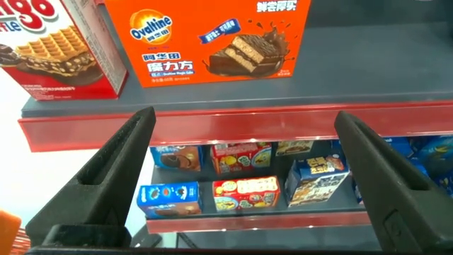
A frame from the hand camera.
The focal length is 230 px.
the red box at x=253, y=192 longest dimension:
14.7 centimeters.
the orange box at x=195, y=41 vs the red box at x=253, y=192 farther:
The red box.
